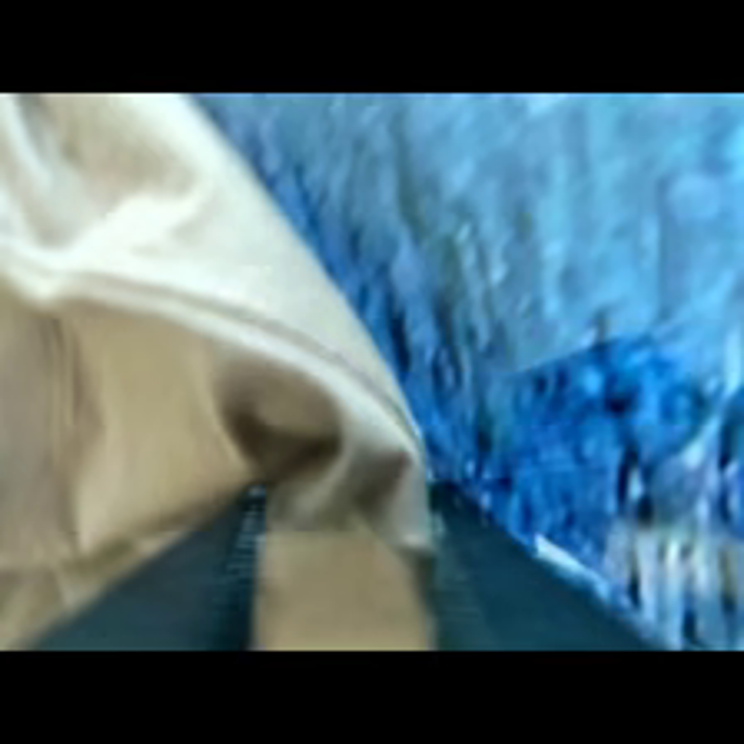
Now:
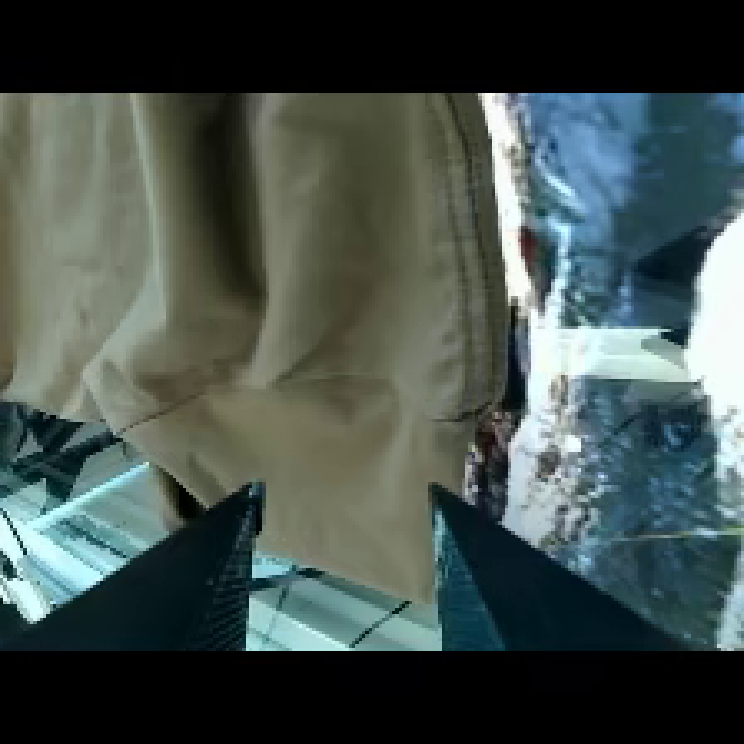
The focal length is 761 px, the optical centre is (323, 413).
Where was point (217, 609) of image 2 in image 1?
on the gripper
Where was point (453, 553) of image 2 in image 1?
on the gripper
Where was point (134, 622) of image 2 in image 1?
on the gripper
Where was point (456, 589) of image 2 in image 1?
on the gripper
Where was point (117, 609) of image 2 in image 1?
on the gripper
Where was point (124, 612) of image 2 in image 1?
on the gripper
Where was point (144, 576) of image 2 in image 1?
on the gripper
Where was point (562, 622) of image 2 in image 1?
on the gripper
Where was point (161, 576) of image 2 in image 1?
on the gripper
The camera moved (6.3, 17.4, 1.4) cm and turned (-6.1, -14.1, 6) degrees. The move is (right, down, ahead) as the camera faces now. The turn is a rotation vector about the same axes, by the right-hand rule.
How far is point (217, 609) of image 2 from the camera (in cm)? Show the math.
In image 1: it moves with the camera, so can't triangulate
Depth by eye ≈ 12.8 cm
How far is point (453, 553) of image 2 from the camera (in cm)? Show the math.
In image 1: it moves with the camera, so can't triangulate
Depth by eye ≈ 14.0 cm
